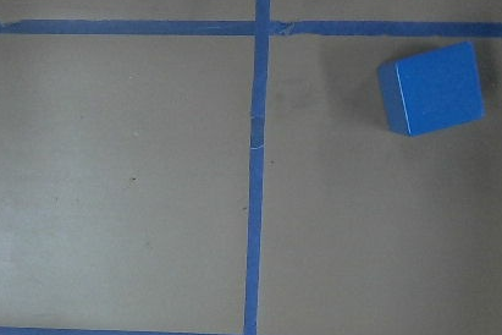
The true width of the blue block is 6.2 centimeters.
The blue block sits 36.0 centimeters from the camera.
